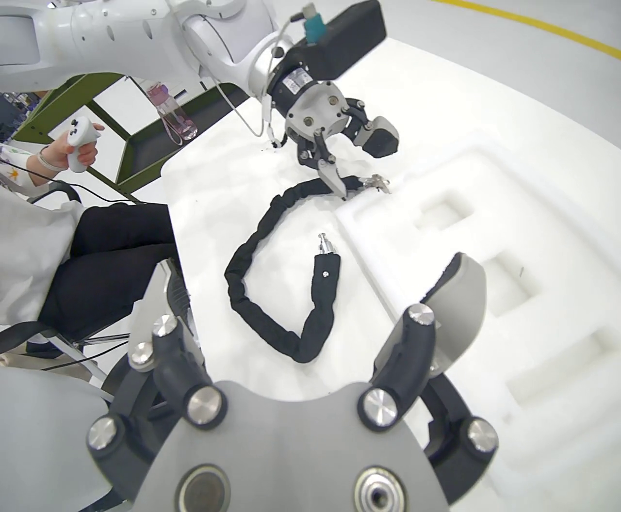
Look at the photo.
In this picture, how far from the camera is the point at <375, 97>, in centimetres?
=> 40.6 centimetres from the camera.
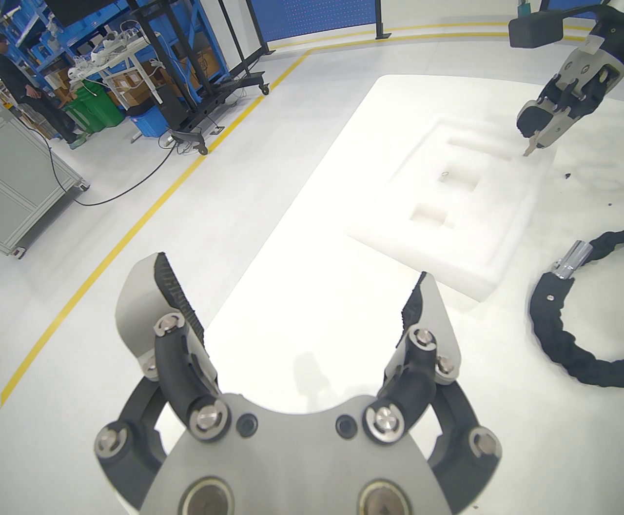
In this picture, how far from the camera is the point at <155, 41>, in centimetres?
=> 161.3 centimetres from the camera.
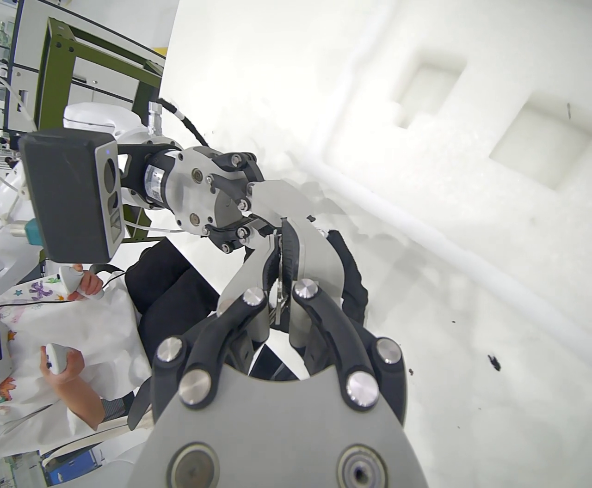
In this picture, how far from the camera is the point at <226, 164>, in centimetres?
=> 16.6 centimetres from the camera.
